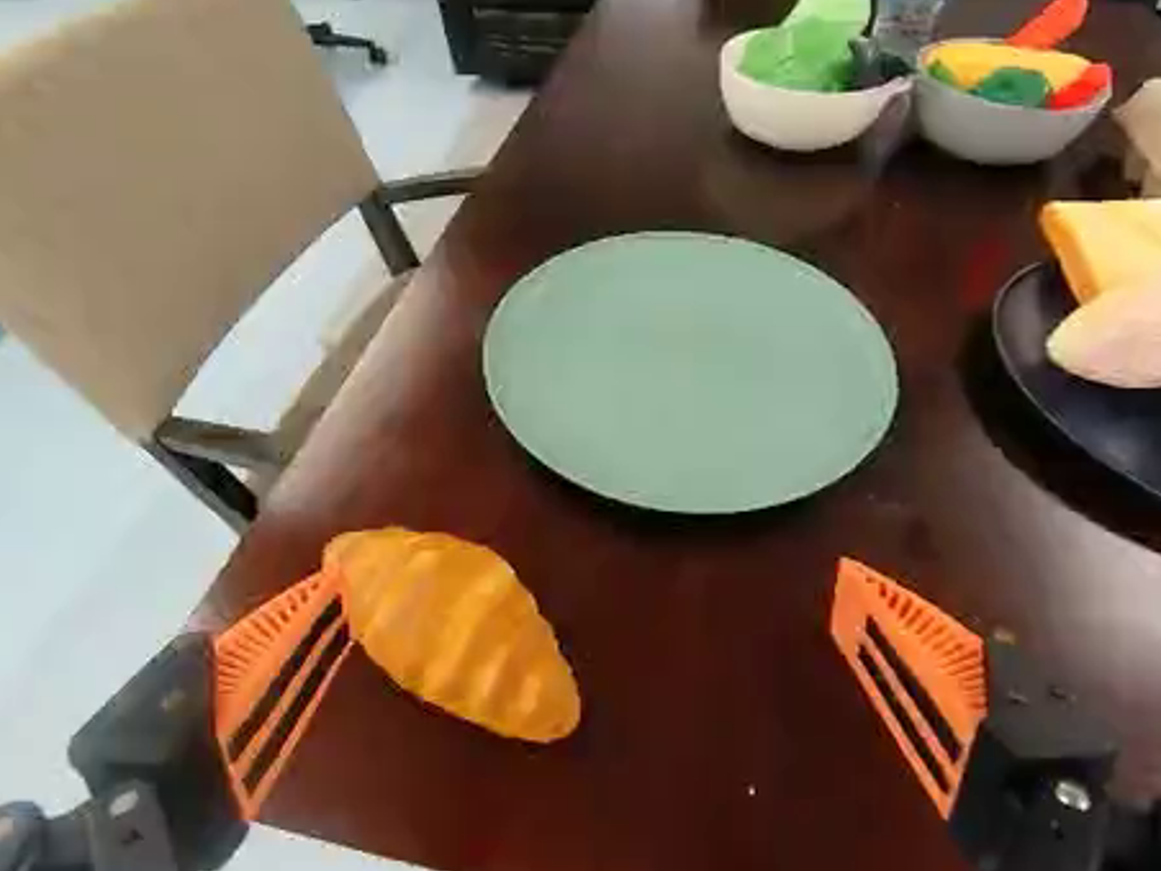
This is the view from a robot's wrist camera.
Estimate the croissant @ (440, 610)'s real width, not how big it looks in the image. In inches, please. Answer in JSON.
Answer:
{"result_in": 2.4}
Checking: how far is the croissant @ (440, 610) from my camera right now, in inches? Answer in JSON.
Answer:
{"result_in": 9.9}
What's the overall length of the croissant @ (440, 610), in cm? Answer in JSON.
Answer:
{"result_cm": 12.8}
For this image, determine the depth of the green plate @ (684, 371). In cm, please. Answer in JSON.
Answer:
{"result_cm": 39.4}
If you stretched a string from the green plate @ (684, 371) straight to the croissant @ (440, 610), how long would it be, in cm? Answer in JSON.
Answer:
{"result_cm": 22.1}
